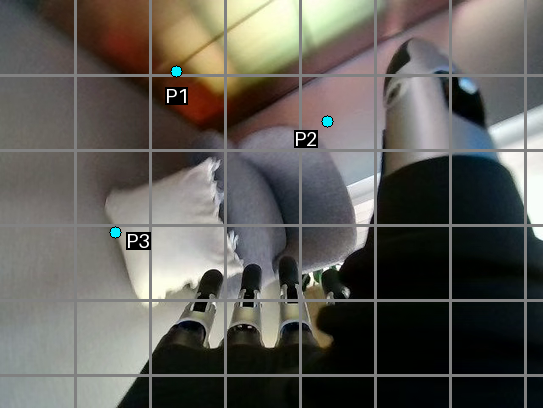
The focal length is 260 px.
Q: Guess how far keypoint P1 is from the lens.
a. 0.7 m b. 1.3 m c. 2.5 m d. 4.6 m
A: b. 1.3 m
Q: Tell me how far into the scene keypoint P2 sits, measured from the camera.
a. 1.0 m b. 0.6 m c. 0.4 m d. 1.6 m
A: d. 1.6 m
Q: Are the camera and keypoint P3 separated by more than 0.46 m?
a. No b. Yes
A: b. Yes
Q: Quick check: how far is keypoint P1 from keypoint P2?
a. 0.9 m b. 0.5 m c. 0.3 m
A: a. 0.9 m
